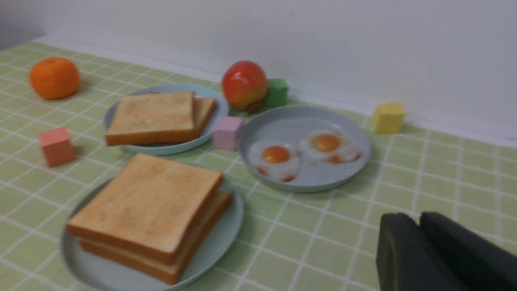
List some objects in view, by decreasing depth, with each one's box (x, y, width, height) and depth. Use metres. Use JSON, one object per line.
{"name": "green block", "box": [265, 78, 24, 29], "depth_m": 0.613}
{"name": "orange fruit", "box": [29, 57, 52, 42], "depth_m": 0.610}
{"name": "gray plate", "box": [103, 84, 126, 72], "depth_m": 0.595}
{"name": "toast slice", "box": [150, 92, 67, 47], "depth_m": 0.583}
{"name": "gray plate", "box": [237, 107, 135, 86], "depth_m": 0.578}
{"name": "red apple", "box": [221, 60, 47, 51], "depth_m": 0.565}
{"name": "yellow block", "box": [372, 102, 33, 32], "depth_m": 0.550}
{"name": "toast slice", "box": [105, 91, 91, 55], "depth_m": 0.526}
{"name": "fried egg", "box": [298, 130, 63, 34], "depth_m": 0.522}
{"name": "pink block", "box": [212, 116, 31, 35], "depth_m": 0.514}
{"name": "fried egg", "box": [248, 141, 53, 41], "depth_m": 0.498}
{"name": "red block", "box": [40, 127, 37, 40], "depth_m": 0.488}
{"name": "toast slice", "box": [67, 154, 157, 110], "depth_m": 0.378}
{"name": "gray plate", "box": [60, 179, 184, 112], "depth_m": 0.364}
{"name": "toast slice", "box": [80, 191, 151, 94], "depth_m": 0.347}

